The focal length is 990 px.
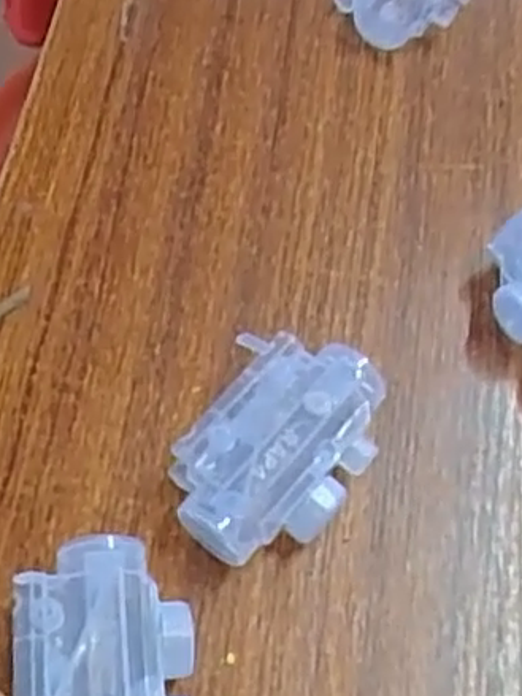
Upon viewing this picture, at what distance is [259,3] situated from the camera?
15.63 inches

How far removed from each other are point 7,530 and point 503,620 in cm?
14.7

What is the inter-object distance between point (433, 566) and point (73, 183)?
0.587ft

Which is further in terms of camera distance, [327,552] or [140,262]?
[140,262]

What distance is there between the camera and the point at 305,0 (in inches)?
15.55

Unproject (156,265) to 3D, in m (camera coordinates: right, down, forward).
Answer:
(-0.035, -0.027, 0.334)

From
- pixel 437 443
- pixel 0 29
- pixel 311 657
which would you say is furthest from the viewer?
pixel 0 29

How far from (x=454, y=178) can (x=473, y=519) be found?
0.425 feet

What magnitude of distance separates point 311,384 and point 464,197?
11.2 cm

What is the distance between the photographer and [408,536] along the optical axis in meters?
0.294

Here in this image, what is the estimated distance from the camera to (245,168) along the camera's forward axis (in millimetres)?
355

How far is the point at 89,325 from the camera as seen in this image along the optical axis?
1.049 ft

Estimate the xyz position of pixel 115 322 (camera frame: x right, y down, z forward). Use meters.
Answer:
(-0.047, -0.008, 0.320)

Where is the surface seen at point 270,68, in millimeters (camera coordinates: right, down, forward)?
(3, -104, 380)

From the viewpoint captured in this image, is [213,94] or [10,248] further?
[213,94]

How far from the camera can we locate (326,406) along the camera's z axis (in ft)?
0.926

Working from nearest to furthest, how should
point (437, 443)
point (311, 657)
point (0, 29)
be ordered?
point (311, 657) → point (437, 443) → point (0, 29)

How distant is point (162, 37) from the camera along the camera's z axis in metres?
0.383

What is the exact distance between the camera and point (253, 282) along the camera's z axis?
1.089 ft

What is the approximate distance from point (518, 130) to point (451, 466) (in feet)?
0.462

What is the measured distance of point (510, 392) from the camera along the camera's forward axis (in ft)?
1.053

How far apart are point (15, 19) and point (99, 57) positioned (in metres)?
1.006

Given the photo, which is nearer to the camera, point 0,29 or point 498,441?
point 498,441
